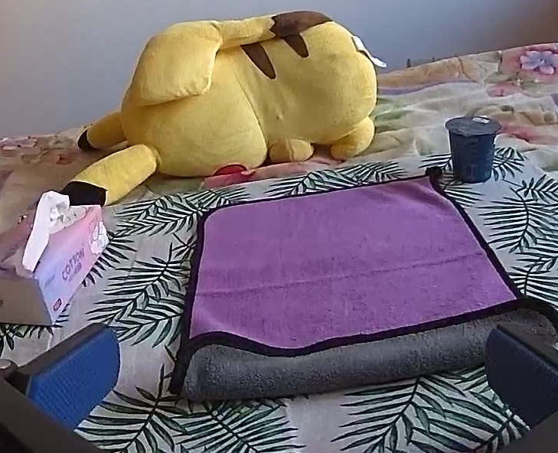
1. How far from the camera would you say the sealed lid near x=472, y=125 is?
0.639 meters
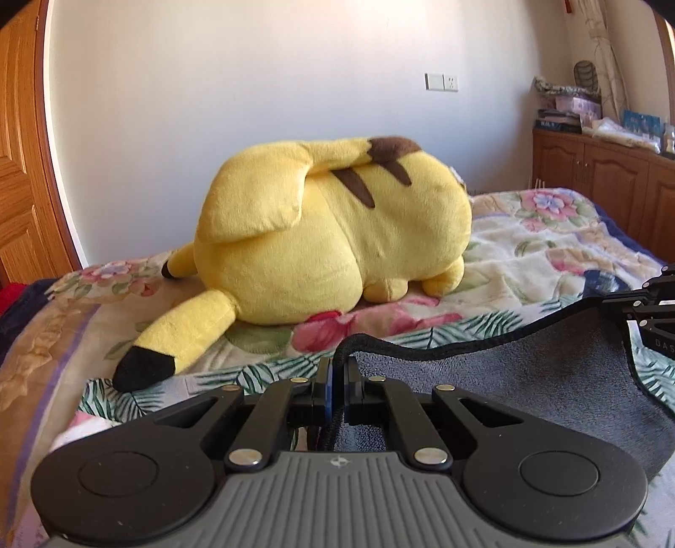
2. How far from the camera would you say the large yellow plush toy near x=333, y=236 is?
0.360 meters
